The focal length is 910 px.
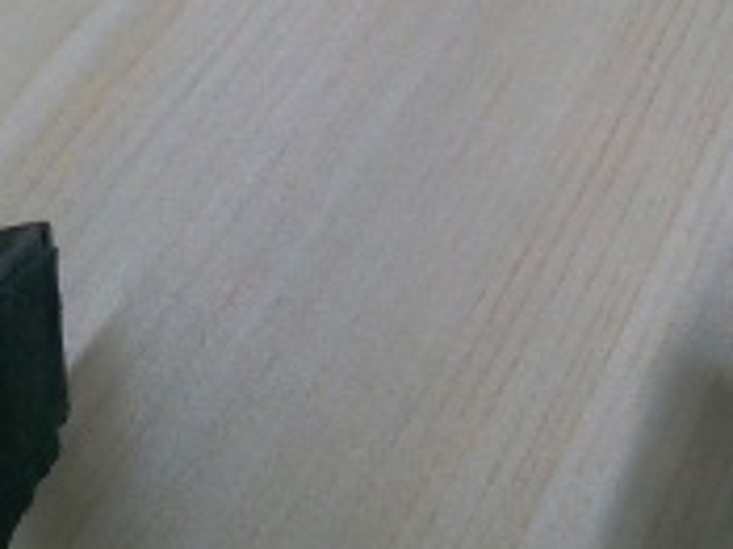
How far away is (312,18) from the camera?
12.7cm

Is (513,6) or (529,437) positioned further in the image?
(513,6)

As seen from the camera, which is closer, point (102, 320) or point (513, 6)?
point (102, 320)

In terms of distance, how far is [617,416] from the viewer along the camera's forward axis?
0.104m

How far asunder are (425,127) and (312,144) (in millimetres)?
15

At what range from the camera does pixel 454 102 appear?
12.1cm

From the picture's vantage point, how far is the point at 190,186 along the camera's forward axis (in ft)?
0.378

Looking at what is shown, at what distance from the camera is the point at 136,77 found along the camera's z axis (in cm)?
12.2

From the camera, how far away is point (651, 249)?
0.370ft

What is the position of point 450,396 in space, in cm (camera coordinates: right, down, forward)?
(0.9, 1.4, 10.5)

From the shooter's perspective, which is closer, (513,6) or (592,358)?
(592,358)

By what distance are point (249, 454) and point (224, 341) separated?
0.045 feet

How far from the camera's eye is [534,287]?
0.110 metres

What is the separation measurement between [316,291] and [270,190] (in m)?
0.015

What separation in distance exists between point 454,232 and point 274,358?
0.027 meters

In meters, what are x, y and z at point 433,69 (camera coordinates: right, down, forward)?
(0.009, -0.028, 0.123)

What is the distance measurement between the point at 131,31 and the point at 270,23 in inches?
0.76

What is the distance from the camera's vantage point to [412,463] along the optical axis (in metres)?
0.101

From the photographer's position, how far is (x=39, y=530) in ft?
0.320

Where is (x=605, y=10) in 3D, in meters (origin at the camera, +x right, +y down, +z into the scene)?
(0.034, -0.038, 0.128)

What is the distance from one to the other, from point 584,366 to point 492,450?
0.049 ft
